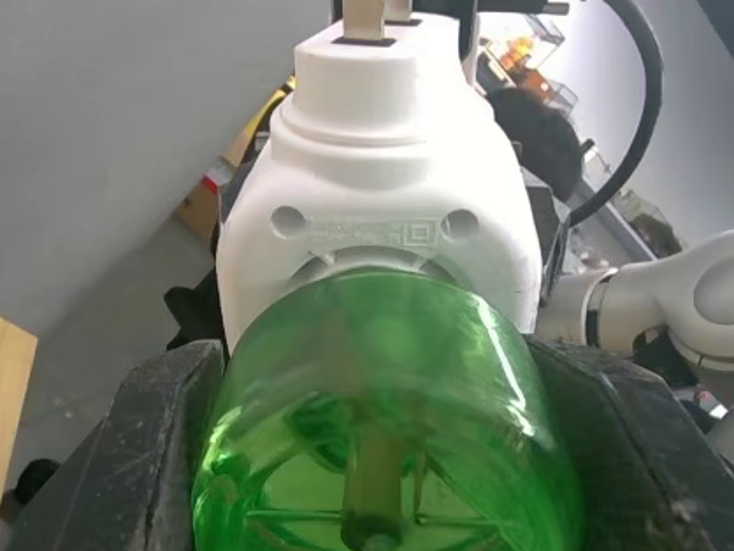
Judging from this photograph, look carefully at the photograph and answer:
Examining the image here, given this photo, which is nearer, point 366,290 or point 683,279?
point 366,290

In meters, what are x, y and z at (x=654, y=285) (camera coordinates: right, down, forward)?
(0.132, 0.005, 0.333)

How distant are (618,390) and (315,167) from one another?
5.0 centimetres

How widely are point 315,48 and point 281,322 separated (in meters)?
0.041

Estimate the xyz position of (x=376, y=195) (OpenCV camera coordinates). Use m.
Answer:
(0.001, -0.011, 0.101)

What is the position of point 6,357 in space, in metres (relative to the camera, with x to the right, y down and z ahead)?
(-0.275, 0.062, 0.509)

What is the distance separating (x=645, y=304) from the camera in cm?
33.3

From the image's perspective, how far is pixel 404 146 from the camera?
100mm

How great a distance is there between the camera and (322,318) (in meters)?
0.089

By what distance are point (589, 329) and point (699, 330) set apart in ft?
0.177

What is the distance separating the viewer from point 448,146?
103 millimetres

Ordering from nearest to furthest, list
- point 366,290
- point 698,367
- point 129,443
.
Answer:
point 129,443 < point 366,290 < point 698,367

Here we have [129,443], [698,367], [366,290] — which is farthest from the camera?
[698,367]

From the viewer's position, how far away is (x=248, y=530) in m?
0.080

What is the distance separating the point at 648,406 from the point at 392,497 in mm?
29

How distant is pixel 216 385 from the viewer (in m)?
0.091

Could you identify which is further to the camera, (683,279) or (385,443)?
(683,279)

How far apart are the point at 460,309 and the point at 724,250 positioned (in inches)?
10.55

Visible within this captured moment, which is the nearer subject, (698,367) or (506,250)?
(506,250)

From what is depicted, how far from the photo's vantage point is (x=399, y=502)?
78mm

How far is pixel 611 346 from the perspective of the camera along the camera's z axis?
34.3 centimetres

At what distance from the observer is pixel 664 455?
0.069 m
